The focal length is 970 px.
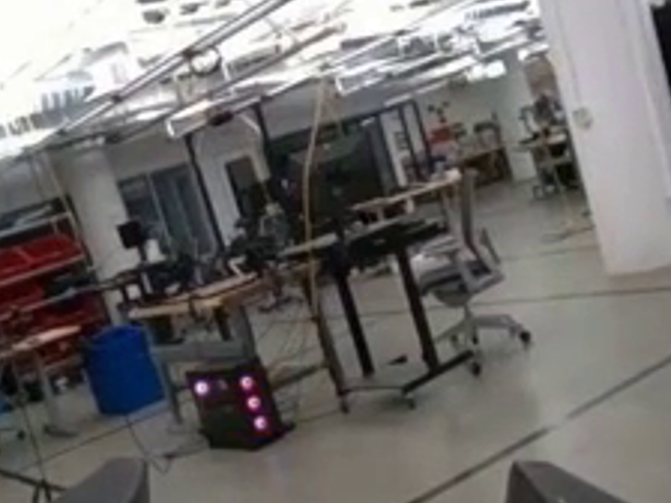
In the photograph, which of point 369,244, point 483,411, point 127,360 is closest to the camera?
point 483,411

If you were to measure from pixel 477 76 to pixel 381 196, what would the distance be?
4.888 ft

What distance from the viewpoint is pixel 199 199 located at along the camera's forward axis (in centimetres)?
576.5

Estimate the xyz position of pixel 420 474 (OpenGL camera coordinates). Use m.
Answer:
(0.349, -0.933, -4.042)

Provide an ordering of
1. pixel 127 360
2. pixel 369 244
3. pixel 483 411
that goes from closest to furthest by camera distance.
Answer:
pixel 483 411 → pixel 369 244 → pixel 127 360

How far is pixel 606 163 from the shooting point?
5686mm

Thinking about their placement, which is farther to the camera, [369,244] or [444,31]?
[444,31]

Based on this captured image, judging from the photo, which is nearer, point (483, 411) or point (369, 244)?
point (483, 411)

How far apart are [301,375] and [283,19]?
2078 millimetres

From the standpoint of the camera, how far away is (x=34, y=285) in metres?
5.455

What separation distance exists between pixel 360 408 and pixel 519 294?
1692 millimetres

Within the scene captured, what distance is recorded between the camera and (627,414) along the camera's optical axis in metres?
4.105

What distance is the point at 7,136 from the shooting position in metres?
5.344

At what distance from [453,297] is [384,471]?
1.837 metres

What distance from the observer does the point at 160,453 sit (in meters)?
5.241

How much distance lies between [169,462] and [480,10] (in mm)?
3326

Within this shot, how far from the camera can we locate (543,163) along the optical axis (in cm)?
627.0

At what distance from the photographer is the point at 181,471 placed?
193.91 inches

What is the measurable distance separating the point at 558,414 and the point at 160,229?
262.7 centimetres

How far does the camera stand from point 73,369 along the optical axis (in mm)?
5730

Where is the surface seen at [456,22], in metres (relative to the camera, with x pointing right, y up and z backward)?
(0.719, 1.383, -6.155)

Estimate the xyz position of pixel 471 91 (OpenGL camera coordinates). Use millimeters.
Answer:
(839, 995, -6339)
